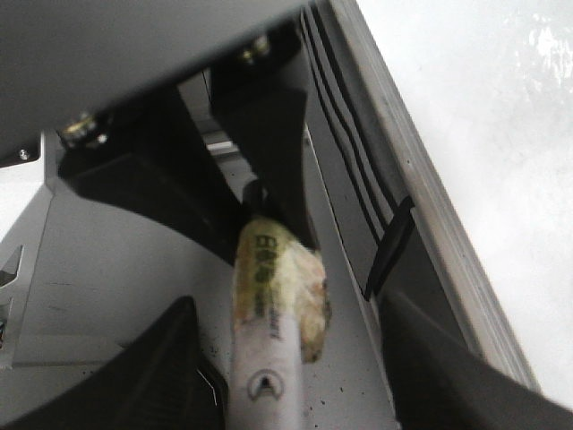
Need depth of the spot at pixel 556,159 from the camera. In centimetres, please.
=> About 21.4cm.
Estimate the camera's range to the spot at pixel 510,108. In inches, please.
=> About 9.3in.
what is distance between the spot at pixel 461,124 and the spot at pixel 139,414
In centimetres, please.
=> About 23.6cm.
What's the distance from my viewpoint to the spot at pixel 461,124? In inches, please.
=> About 10.1in.
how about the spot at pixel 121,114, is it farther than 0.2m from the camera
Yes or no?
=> No.
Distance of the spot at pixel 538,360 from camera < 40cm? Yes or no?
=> Yes.
